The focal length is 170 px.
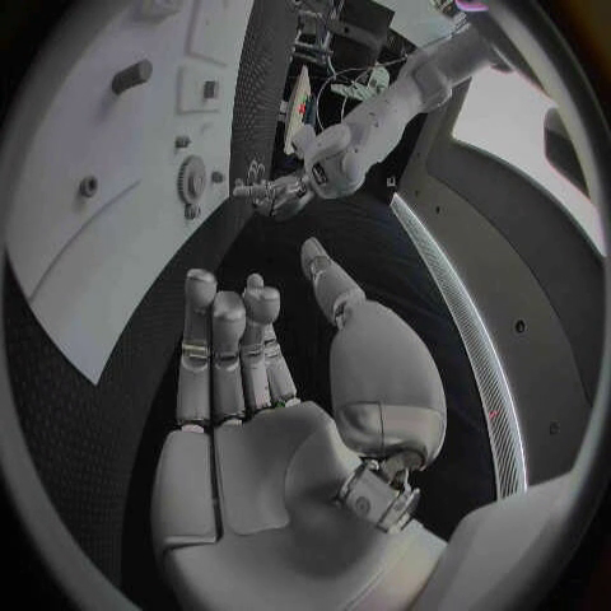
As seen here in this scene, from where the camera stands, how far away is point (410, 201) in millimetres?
2234

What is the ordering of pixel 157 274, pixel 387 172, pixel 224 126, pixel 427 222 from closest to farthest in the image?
pixel 157 274 → pixel 224 126 → pixel 427 222 → pixel 387 172

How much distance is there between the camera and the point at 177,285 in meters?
0.254

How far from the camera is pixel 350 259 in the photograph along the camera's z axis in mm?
1365

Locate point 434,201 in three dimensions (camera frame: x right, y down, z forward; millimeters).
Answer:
(1724, -1069, 1650)

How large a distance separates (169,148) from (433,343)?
157.9 cm

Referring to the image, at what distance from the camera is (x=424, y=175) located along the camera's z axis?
1.828m

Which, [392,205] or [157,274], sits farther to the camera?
[392,205]

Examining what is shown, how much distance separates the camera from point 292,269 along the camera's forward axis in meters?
1.095

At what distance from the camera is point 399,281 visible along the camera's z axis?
1409mm

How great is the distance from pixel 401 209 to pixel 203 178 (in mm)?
3099

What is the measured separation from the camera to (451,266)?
138.9cm

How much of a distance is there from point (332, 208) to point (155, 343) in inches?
78.99

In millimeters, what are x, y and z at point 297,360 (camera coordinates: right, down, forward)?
(-16, 189, 711)

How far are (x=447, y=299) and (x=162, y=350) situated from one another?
2.171 metres

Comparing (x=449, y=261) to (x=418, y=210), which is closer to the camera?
(x=449, y=261)

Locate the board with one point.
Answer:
(77,253)

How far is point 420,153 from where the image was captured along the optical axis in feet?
6.168
